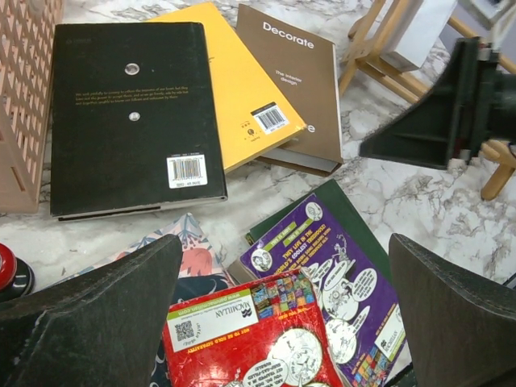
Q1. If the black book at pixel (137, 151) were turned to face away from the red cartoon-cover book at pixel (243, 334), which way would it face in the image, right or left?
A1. Left.

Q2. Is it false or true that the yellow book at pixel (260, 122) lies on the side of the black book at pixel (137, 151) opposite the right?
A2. False.

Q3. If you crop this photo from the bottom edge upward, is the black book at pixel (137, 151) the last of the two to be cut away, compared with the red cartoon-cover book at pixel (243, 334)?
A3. Yes.

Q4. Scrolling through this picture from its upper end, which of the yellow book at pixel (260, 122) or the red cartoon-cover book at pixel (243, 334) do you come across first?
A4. The yellow book.

